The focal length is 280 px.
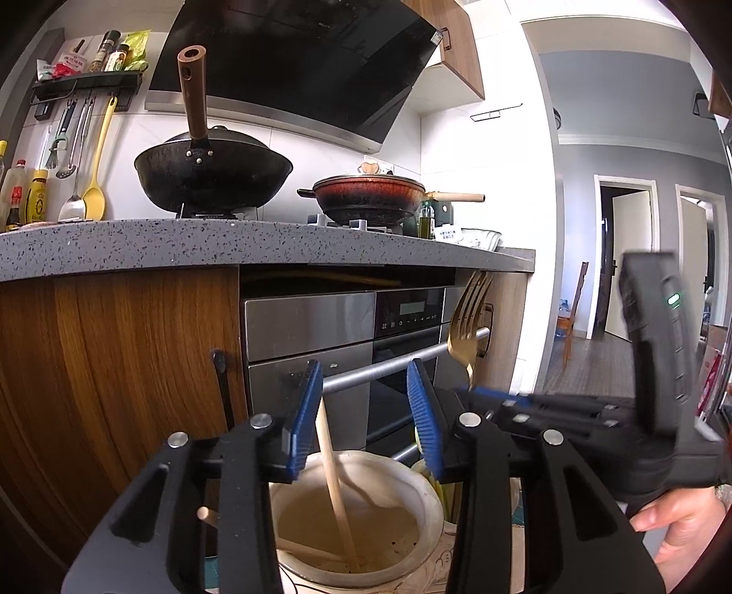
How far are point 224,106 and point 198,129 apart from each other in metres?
0.504

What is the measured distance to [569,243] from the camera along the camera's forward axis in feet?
8.987

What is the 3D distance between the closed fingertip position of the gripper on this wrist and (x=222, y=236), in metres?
0.195

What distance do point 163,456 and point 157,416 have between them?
25.0cm

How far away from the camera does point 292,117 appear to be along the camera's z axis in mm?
767

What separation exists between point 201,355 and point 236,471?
246 millimetres

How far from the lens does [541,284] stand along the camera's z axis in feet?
3.042

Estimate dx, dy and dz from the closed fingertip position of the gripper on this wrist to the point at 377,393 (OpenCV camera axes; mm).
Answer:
(25, 127, 335)

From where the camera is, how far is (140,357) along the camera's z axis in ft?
0.711

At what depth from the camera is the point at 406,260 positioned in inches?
16.36

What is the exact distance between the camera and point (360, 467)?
131 millimetres

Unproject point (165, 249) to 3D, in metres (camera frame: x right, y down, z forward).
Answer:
(-0.175, -0.044, 0.203)

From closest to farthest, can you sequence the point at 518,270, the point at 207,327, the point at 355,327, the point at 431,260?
the point at 207,327
the point at 355,327
the point at 431,260
the point at 518,270

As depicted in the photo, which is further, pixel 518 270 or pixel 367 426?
pixel 518 270

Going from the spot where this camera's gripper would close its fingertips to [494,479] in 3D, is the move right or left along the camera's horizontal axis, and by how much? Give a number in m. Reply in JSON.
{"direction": "right", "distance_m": 0.036}

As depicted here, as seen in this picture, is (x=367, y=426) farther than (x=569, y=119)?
No

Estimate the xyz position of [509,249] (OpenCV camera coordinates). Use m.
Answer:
(0.583, -0.199, 1.000)

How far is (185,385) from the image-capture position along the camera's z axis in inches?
9.95

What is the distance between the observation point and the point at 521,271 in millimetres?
841

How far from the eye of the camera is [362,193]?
662mm

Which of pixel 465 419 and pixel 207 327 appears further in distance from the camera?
pixel 207 327

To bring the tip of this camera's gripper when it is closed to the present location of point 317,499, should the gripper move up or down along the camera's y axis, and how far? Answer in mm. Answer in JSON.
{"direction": "down", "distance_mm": 73}

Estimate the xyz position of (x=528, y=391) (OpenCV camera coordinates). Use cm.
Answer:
(69.0, 38.2, 98.4)

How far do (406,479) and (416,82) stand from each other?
1.328 meters

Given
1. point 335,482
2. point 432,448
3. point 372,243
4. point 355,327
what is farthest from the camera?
point 355,327

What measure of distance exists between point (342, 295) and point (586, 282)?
3.566 meters

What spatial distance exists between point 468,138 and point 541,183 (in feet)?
1.353
